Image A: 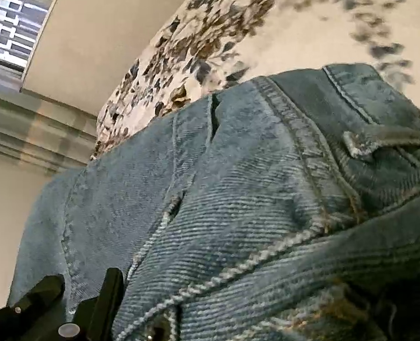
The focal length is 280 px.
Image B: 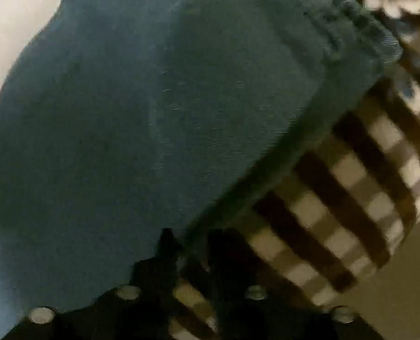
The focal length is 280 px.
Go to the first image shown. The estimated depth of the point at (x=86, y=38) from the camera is 4 ft.
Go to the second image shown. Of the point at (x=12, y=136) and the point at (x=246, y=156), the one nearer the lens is the point at (x=246, y=156).
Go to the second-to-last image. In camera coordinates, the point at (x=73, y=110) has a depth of 5 ft.
